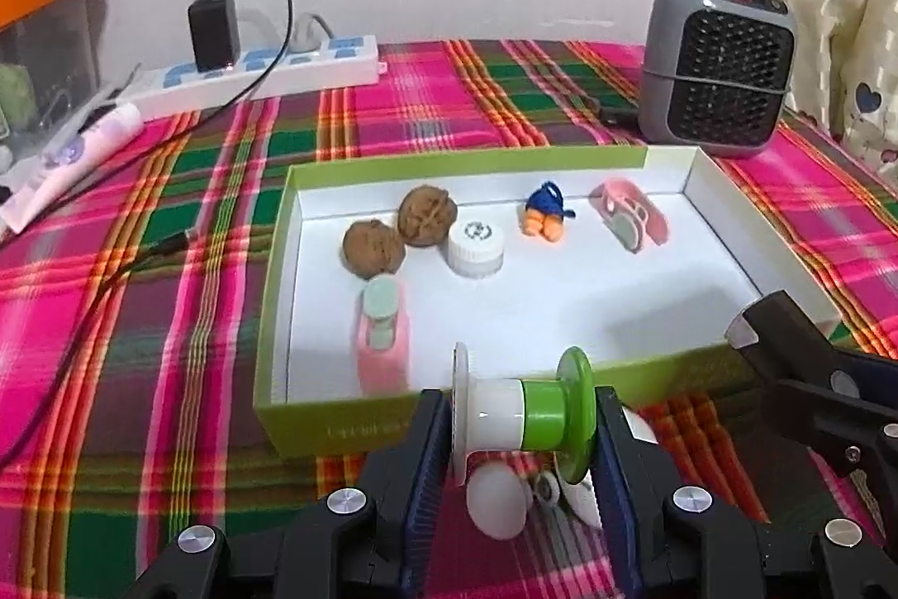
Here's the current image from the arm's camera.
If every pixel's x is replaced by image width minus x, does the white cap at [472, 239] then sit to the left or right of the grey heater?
Right.
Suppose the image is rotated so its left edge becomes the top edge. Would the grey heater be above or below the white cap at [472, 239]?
Below.
